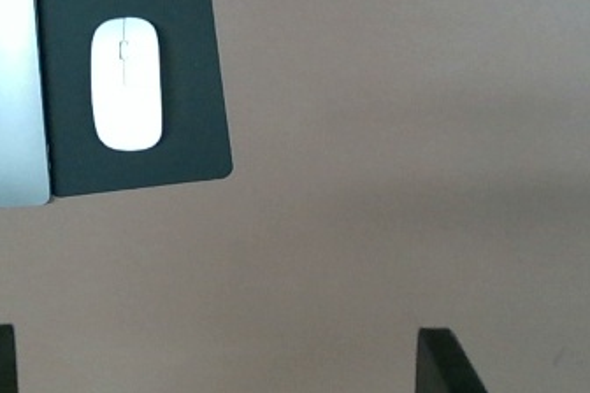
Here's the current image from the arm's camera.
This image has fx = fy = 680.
The up/down move of the end effector in its own frame that lines it up with the white mouse is 8.0 cm up.
In the left-right direction, the white mouse is displaced from the claw by 10.2 cm left.
In the pointing direction, the distance still to close between the jaws and the white mouse is 41.6 cm.
